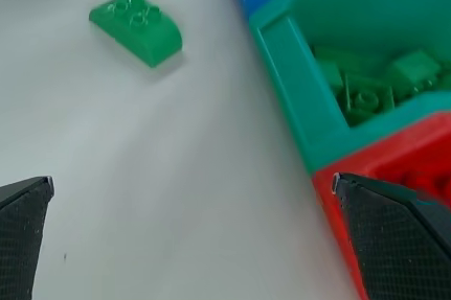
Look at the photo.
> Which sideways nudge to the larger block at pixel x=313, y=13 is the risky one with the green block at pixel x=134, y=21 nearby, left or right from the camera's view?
Left
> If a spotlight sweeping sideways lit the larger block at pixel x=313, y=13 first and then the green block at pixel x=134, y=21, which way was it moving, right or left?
Left
